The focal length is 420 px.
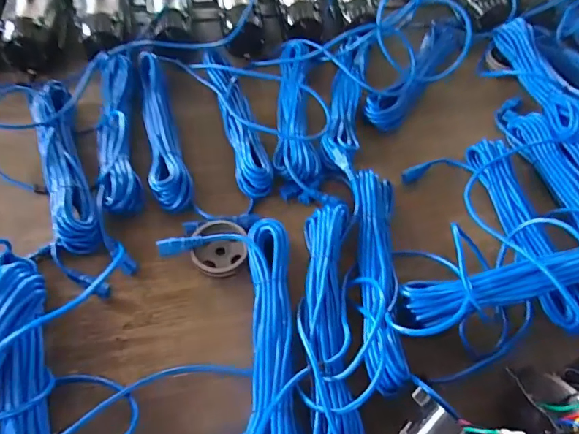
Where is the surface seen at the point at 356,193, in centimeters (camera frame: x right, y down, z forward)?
(10.8, -3.7, 68.4)

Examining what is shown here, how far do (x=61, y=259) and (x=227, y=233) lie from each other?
0.25m

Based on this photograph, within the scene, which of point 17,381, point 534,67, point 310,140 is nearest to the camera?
point 17,381

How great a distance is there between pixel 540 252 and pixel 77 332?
26.89 inches

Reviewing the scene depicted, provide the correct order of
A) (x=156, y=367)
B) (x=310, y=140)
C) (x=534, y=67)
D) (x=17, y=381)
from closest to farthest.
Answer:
(x=17, y=381) → (x=156, y=367) → (x=310, y=140) → (x=534, y=67)

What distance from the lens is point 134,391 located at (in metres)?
0.54

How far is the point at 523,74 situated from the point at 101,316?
3.018ft

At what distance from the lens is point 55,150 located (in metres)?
0.71

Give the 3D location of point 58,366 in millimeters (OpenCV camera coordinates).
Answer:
(-298, 193, 549)

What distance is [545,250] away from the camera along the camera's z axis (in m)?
0.64

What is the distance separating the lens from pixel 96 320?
0.59 metres

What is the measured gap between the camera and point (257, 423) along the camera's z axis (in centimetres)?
49.6

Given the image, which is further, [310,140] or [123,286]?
[310,140]

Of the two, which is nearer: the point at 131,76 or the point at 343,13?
the point at 131,76

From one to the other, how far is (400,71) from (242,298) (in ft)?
1.89

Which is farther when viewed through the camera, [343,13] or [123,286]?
[343,13]

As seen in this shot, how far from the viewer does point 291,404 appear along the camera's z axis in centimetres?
51.1

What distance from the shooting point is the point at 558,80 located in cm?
81.6

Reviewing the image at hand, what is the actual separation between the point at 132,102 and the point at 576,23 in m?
1.03

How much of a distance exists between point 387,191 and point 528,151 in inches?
12.42

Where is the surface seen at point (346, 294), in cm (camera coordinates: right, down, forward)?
(8.1, 10.9, 60.0)

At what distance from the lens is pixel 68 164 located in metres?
0.69

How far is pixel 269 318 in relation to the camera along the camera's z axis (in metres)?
0.57
